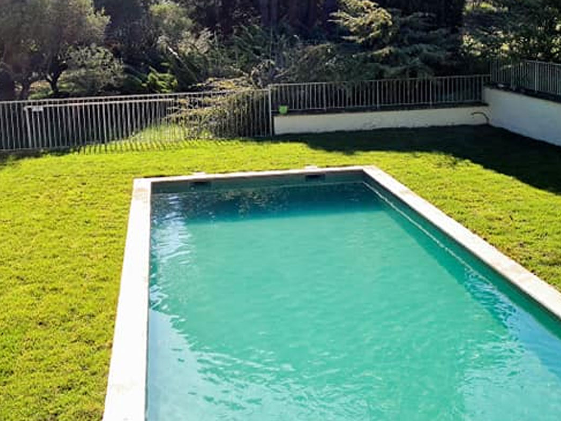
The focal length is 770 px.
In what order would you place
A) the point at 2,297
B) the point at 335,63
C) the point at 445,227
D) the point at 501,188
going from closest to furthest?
1. the point at 2,297
2. the point at 445,227
3. the point at 501,188
4. the point at 335,63

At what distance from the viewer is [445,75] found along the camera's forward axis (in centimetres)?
1913

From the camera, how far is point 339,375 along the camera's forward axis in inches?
272

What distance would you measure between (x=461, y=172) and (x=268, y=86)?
6.19 metres

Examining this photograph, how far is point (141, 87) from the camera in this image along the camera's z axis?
2139 centimetres

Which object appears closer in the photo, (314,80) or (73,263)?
(73,263)

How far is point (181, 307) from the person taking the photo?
8.68 meters

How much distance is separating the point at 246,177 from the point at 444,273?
18.0ft

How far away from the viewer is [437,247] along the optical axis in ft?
33.1

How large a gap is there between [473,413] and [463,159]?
370 inches

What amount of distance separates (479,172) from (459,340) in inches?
261

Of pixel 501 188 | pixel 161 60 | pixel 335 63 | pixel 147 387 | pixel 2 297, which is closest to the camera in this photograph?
pixel 147 387

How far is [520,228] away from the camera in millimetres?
10008

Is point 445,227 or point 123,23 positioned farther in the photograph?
point 123,23

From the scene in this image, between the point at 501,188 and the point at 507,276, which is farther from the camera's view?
the point at 501,188

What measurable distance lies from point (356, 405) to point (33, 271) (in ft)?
14.1

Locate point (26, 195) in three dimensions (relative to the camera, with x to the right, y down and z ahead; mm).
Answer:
(-4188, -256, 12736)

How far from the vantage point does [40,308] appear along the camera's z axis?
762 centimetres

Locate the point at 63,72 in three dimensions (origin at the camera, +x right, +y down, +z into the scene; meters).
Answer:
(-5.98, -3.80, 20.99)

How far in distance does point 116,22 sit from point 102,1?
121 cm

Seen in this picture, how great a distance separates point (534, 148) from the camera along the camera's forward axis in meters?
15.6

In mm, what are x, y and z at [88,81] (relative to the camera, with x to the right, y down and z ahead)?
(-4975, -3346, 19709)

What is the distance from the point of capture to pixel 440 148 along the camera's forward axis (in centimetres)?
1616
